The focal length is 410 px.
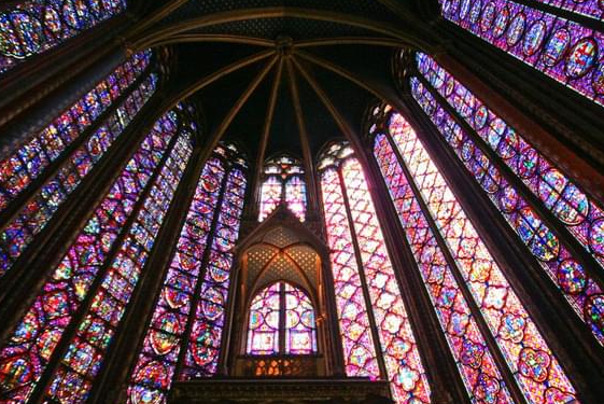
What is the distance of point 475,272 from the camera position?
305 inches

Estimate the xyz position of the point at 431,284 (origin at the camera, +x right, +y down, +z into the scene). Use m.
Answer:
(2.72, 1.76, 8.75)

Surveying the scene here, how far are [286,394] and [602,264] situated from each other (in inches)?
179

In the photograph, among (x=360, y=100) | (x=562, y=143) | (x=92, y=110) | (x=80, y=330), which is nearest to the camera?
(x=562, y=143)

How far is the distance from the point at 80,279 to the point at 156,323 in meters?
1.96

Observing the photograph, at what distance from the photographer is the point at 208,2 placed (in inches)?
422

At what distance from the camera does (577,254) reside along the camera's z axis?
5.77 meters

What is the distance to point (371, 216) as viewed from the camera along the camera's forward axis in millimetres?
11562

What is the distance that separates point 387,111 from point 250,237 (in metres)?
6.95

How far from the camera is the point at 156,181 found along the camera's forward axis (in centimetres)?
1041

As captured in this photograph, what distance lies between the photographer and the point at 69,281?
700 centimetres

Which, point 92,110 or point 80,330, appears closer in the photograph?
point 80,330

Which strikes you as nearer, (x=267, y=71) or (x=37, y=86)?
(x=37, y=86)

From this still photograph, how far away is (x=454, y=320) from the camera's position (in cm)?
784

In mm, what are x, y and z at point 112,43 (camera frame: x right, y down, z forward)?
(-3883, -3236, 8348)

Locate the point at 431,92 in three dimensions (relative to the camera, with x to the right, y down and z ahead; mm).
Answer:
(3247, -2762, 10567)

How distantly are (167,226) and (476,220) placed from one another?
6832mm

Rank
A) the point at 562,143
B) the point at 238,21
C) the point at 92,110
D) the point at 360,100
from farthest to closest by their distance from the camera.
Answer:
the point at 360,100 → the point at 238,21 → the point at 92,110 → the point at 562,143

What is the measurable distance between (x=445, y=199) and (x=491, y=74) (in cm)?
278

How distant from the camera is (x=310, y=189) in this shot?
38.7ft

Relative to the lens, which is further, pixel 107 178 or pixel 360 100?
pixel 360 100

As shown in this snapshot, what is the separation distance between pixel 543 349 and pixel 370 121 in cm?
899

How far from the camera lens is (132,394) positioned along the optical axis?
7282mm
